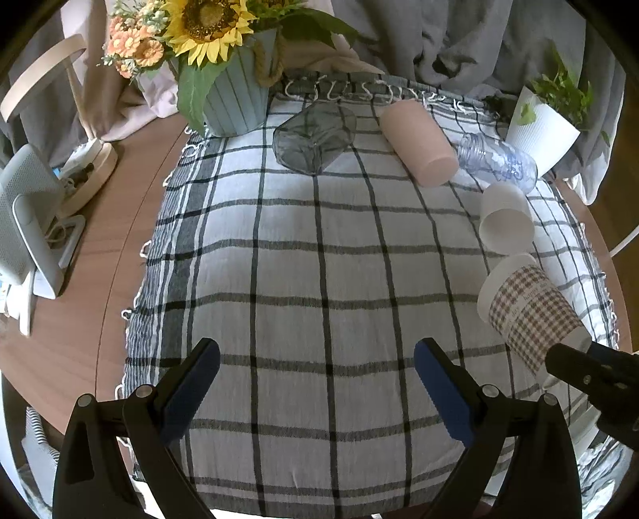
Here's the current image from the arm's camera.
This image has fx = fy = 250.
Let me check the distance from point column 260, row 377 to the cloth at column 300, row 260.
Answer:
10.6 centimetres
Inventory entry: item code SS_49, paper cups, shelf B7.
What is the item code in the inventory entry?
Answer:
SS_49
depth of point column 210, row 116 relative to point column 308, row 307, how much more
Answer:
7.1 centimetres
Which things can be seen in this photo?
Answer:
A table with a fringed cloth, several cups, a sunflower arrangement, a potted plant, a lamp-like ring on a stand and black gripper arms are in view.
Estimate depth: the cloth at column 300, row 260.
Answer:
21.7 centimetres
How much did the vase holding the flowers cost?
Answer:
The photo can't tell us what the vase cost.
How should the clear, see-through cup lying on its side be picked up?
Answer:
Gently, with a light grip around its sides.
